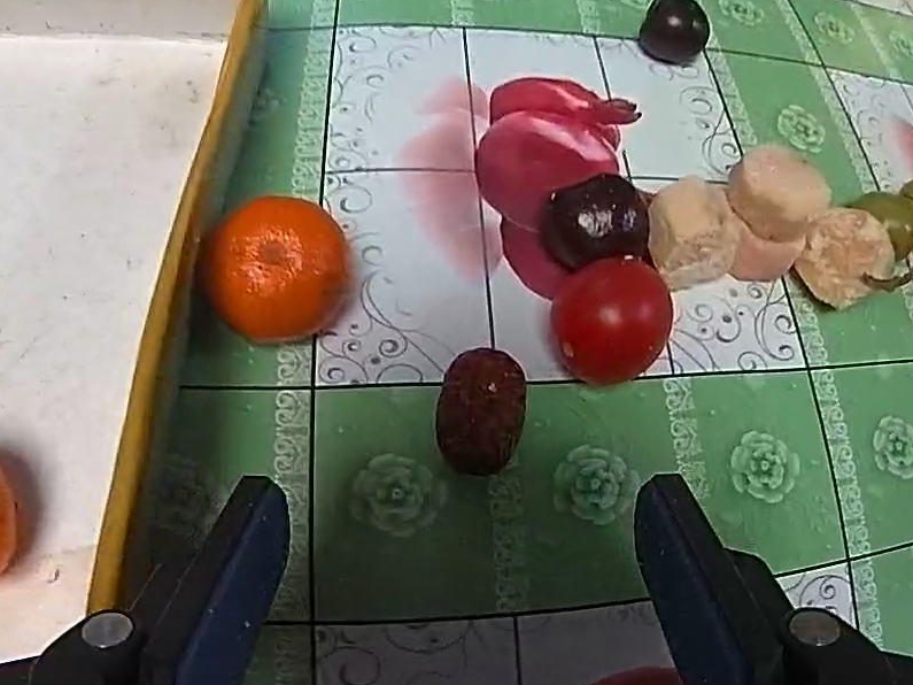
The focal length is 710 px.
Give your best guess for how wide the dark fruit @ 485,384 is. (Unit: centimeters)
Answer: 2.0 centimeters
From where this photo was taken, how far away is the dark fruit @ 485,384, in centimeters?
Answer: 16.0 centimeters
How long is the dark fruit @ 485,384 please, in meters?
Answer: 0.029 meters
